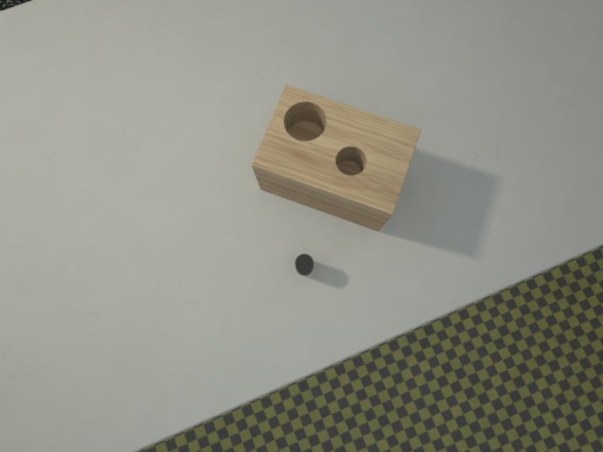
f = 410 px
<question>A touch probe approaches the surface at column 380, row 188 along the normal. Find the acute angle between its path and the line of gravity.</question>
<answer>0°</answer>
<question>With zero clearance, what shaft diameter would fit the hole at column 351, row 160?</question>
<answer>28 millimetres</answer>
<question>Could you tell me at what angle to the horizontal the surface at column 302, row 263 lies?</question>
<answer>0°</answer>
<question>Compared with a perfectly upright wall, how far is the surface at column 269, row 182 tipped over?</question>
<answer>0°</answer>
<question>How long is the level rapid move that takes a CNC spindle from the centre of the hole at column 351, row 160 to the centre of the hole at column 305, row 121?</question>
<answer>57 millimetres</answer>
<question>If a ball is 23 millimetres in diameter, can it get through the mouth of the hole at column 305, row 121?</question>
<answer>yes</answer>
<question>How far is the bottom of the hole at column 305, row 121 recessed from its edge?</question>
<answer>40 millimetres</answer>
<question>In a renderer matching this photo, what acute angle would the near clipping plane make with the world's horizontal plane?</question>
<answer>12°</answer>
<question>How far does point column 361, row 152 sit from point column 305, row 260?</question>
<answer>115 millimetres</answer>
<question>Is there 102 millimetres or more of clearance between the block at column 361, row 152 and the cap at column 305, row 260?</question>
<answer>no</answer>
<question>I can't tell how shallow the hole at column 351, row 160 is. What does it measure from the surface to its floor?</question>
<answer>35 millimetres</answer>
